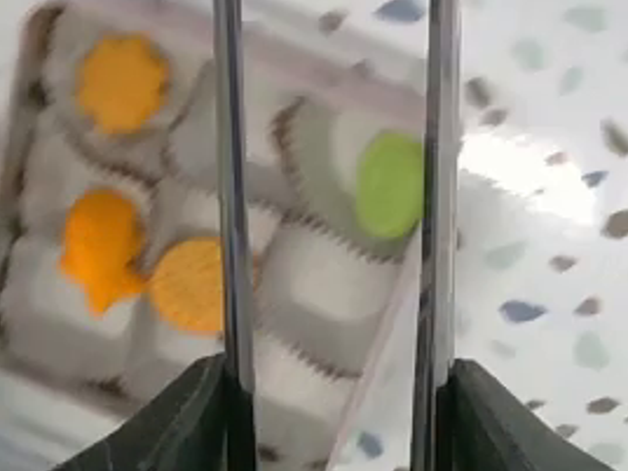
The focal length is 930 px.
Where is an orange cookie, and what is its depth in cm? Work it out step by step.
Position in the image: (123, 73)
Endpoints: (76, 84), (167, 84)
Apparent size = 167 - 76 = 91 px
Real size ≈ 4.1 cm
Depth = focal length * real size / apparent size = 930 * 4.1 / 91 = 41.9 cm
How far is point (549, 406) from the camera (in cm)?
44.4
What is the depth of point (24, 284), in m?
0.455
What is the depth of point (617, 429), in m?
0.440
